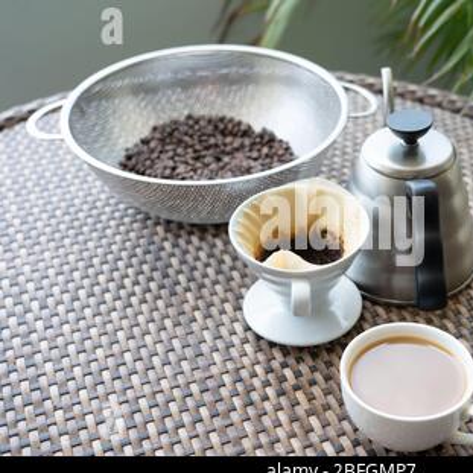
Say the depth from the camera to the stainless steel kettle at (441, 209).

101.8cm

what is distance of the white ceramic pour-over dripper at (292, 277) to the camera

96.5cm

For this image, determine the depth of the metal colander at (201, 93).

123.0cm

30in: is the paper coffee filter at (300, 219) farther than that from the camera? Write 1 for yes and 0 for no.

1

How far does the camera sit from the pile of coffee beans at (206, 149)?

116.4cm

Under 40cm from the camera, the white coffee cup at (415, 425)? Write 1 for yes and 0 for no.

0

